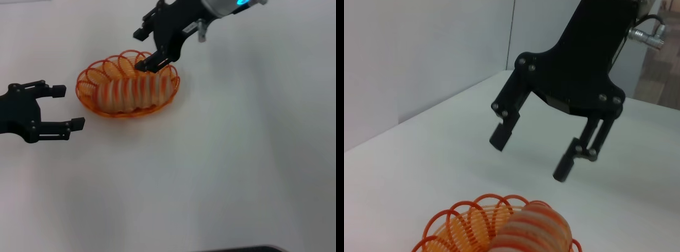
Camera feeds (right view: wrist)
### Depth-wise, which is further back, the spot at pixel column 415, row 143 or the bread at column 528, row 244?
spot at pixel column 415, row 143

### What's the distance from my viewpoint to the spot at pixel column 354, row 67 (cm)? Digits only.
46.6

### How far off is the spot at pixel column 631, row 127 from whoever took this picture (cm)? Digits only.
67.2

### From where this photo was taken, how far away is the spot at pixel column 604, row 82 (cm)? Digits only.
27.3

### Determine whether the spot at pixel column 521, row 239 is positioned farther from the camera than the spot at pixel column 665, row 184. Answer yes or no.
No.

### Say the depth of the spot at pixel column 594, row 68. In cm, please. Digits only.
27.6

